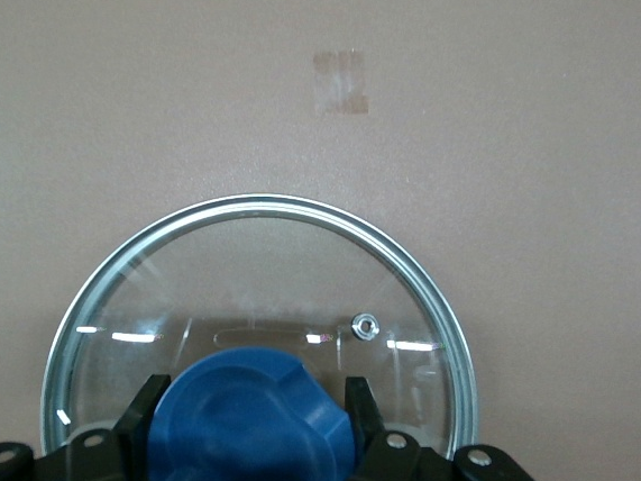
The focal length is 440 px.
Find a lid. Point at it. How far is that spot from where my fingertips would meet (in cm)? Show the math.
Where the fingertips would meet: at (257, 395), depth ≈ 16.4 cm
Lid: at (285, 273), depth ≈ 18.2 cm
Forward = object depth − fingertip depth = 18.2 − 16.4 = 1.8 cm
Right of the fingertips ≈ 1.1 cm
Down from the fingertips ≈ -4.4 cm
Distance = √(forward² + right² + down²) = √(1.8² + 1.1² + (-4.4)²) = 4.9 cm
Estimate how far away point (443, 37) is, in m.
0.192
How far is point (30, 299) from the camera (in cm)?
18.1
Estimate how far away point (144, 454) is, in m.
0.129
